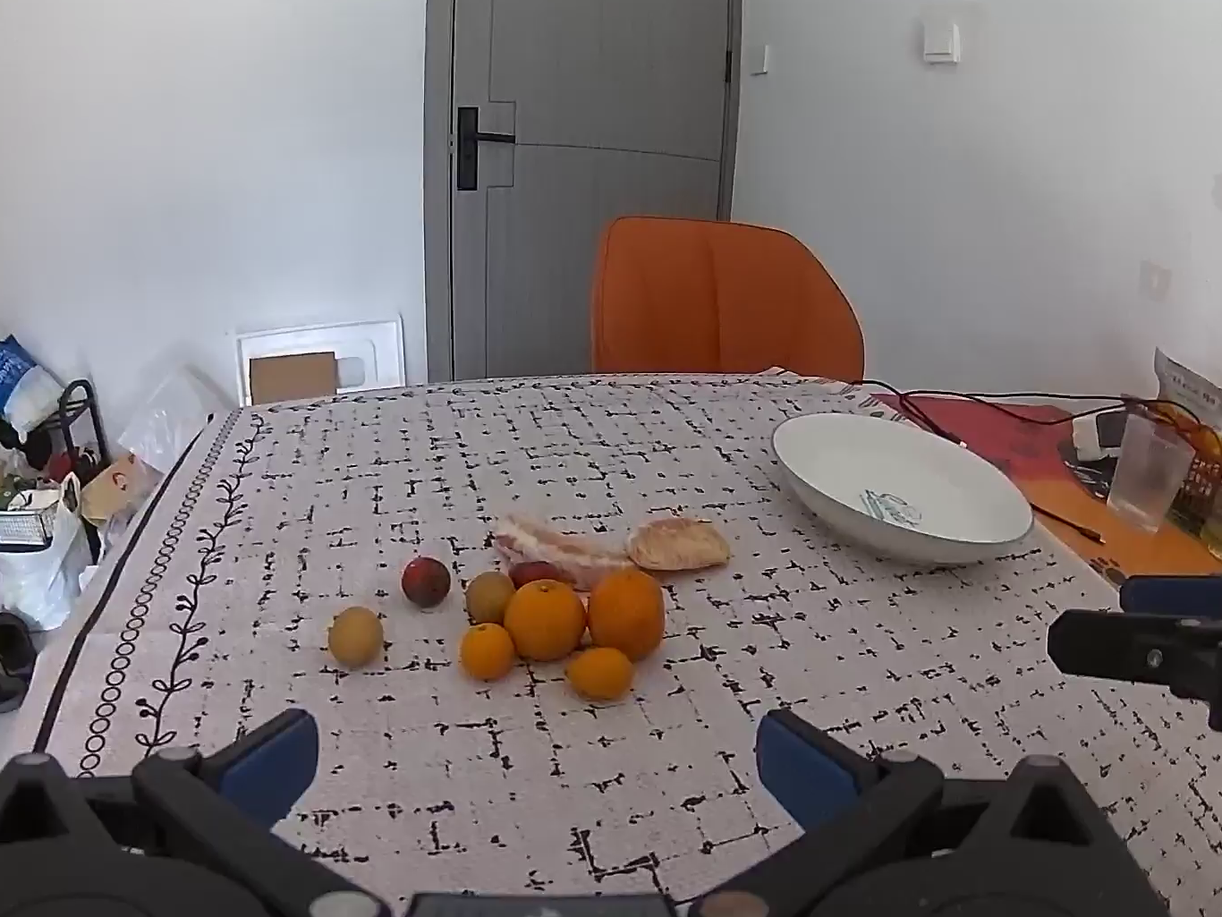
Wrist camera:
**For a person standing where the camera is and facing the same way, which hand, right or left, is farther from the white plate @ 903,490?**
Left.

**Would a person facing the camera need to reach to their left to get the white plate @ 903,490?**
Yes.

